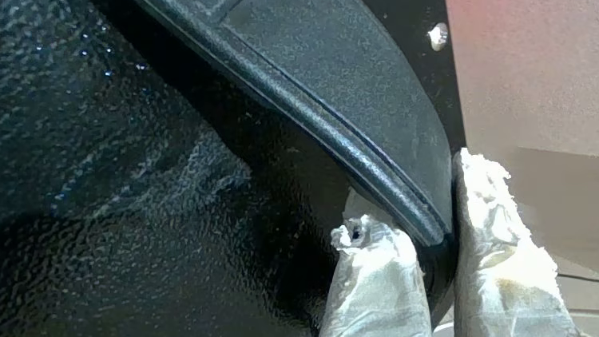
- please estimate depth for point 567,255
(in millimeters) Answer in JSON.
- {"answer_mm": 546}
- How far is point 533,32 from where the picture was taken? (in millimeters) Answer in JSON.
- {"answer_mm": 357}
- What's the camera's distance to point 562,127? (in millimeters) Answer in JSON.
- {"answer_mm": 406}
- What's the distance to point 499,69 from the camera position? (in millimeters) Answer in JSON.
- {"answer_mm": 405}
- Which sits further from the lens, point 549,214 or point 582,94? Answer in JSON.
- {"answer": "point 549,214"}
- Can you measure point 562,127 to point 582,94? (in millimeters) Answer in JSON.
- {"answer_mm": 45}
